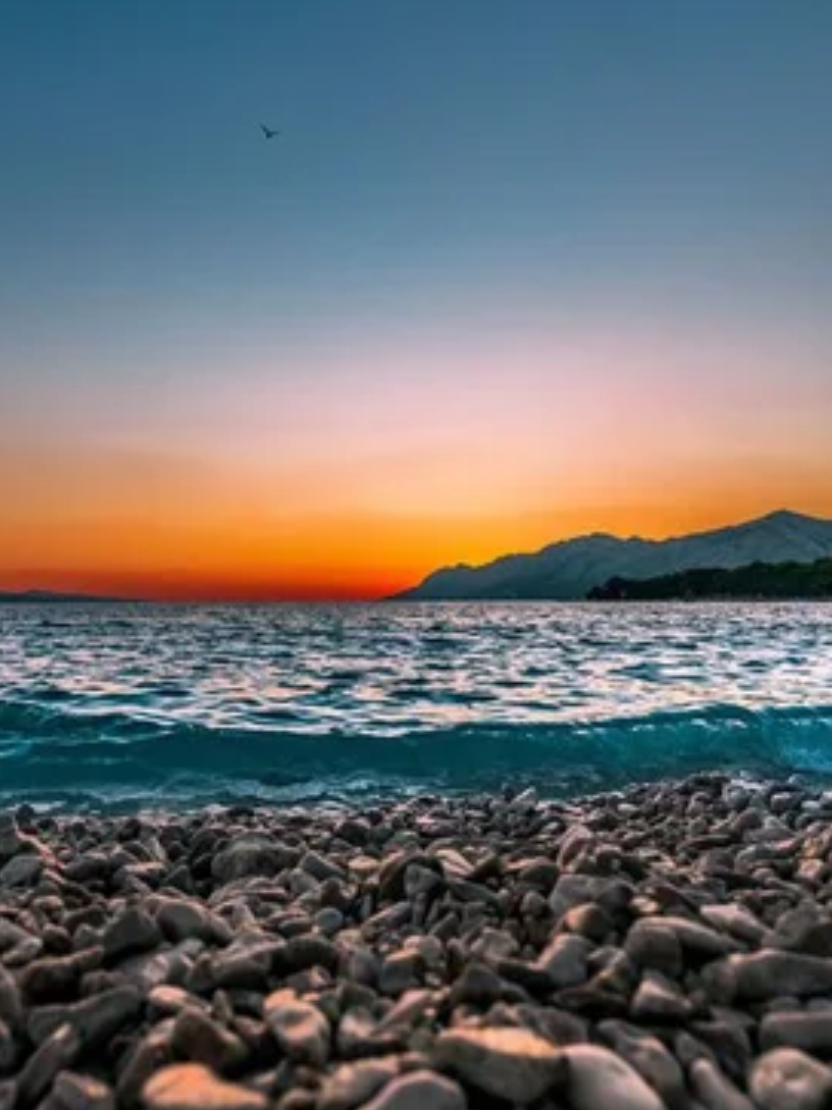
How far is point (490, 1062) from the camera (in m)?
0.373
